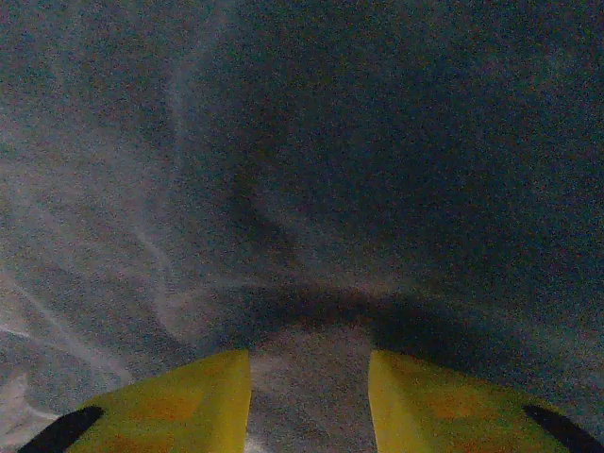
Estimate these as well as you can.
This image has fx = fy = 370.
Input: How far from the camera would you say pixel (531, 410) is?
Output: Somewhere near 6.1 centimetres.
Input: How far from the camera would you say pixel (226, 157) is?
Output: Somewhere near 8.7 centimetres.
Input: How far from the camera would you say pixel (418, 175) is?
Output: Somewhere near 7.2 centimetres.
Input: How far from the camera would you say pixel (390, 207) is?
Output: Somewhere near 7.7 centimetres.
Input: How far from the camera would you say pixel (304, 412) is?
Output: Somewhere near 11.6 centimetres.
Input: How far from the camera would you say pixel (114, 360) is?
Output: Somewhere near 14.9 centimetres.
